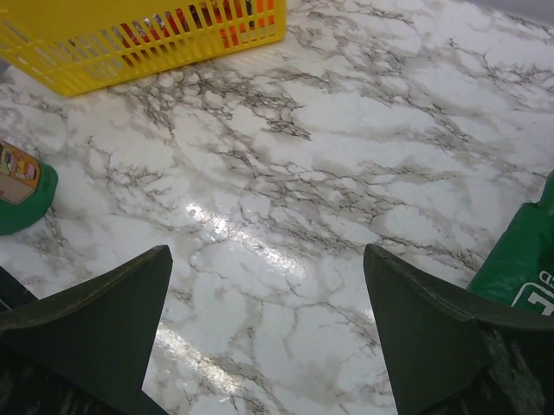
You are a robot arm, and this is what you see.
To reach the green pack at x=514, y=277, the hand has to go right.
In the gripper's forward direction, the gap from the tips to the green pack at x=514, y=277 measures 7.7 cm.
